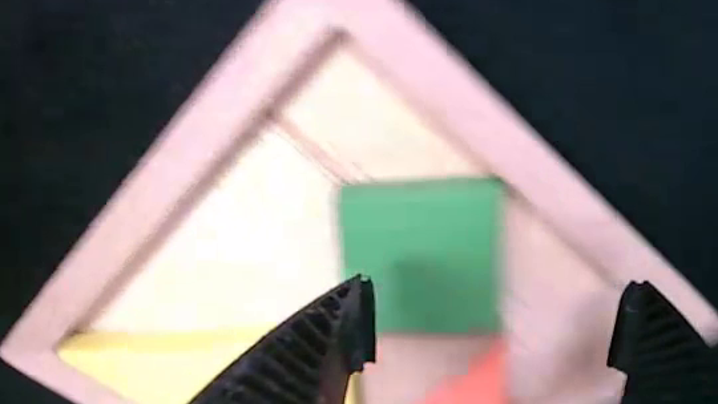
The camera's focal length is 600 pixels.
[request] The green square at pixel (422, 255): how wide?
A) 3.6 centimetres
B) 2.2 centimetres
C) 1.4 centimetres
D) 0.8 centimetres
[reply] A) 3.6 centimetres
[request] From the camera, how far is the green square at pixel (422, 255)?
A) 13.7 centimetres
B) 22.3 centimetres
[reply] A) 13.7 centimetres
